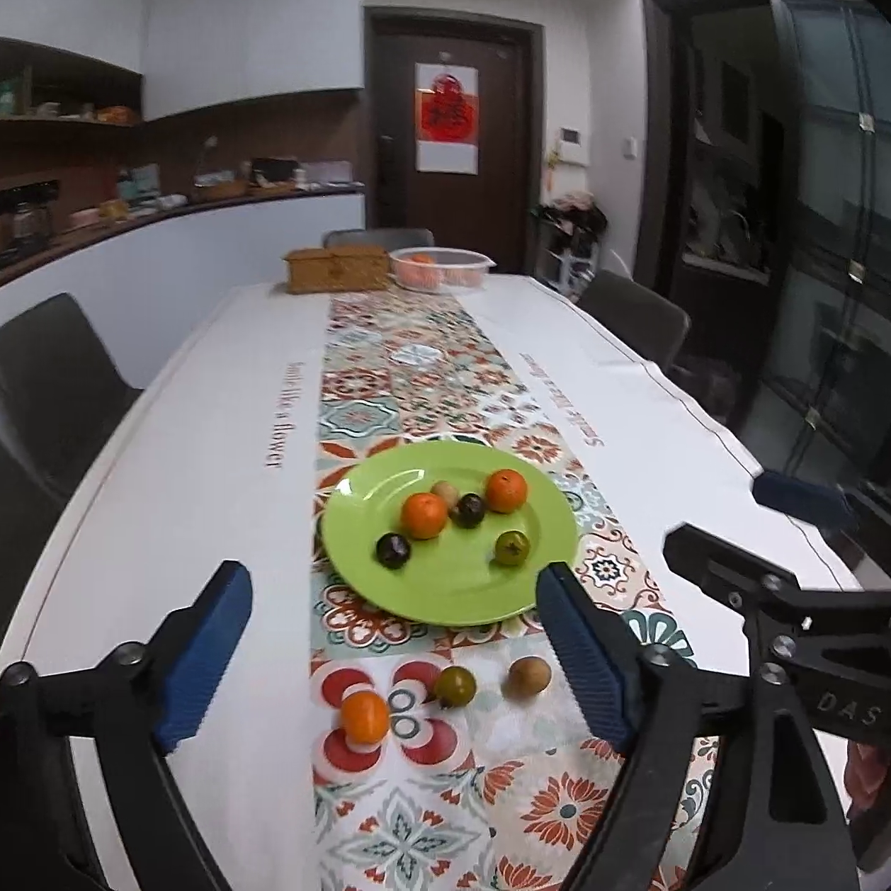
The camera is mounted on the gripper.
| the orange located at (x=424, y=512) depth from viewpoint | 35.5 cm |
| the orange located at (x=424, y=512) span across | 3.9 cm |
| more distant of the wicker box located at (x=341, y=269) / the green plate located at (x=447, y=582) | the wicker box |
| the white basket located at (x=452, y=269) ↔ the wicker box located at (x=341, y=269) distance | 27.2 cm |
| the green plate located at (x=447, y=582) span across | 21.7 cm |
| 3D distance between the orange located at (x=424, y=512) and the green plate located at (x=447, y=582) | 6.1 cm |
